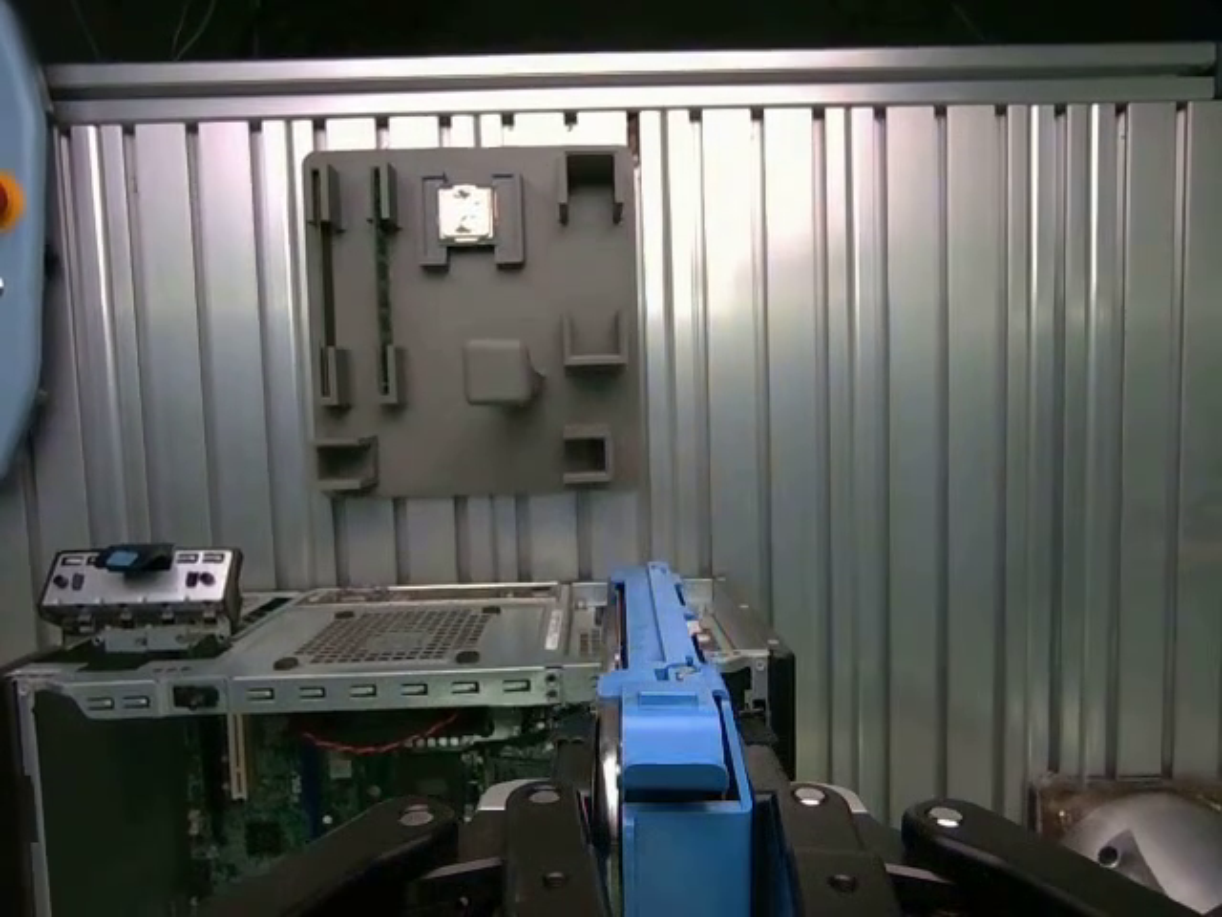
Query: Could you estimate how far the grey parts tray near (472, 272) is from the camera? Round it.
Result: 47 centimeters
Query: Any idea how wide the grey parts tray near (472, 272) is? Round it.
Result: 20 centimeters
